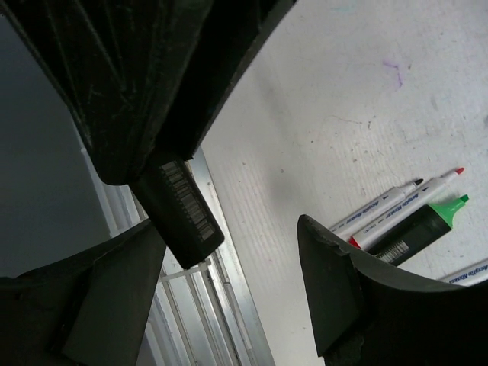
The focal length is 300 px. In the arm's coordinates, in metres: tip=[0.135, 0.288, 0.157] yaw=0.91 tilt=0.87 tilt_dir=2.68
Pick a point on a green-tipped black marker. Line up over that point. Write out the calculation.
Green-tipped black marker: at (431, 221)
Spot straight below the gripper: (231, 220)
Gap right in the picture ≈ 0.134 m
Gap up in the picture ≈ -0.014 m
Picture right, in the arm's axes = (cos(yaw), sin(yaw)) = (cos(0.91), sin(0.91)) = (0.614, 0.790)
Picture up, in the arm's axes = (-sin(yaw), cos(yaw)) = (-0.790, 0.614)
Move = gap right * picture right + gap up * picture up = 0.134 * (0.614, 0.790) + (-0.014) * (-0.790, 0.614) = (0.093, 0.097) m
Target = tip + move = (0.135, 0.288) + (0.093, 0.097) = (0.228, 0.385) m
Distance to move = sqrt(0.093^2 + 0.097^2) = 0.134 m
Lined up before the move (within 0.02 m)? 0.134 >= 0.02, so no
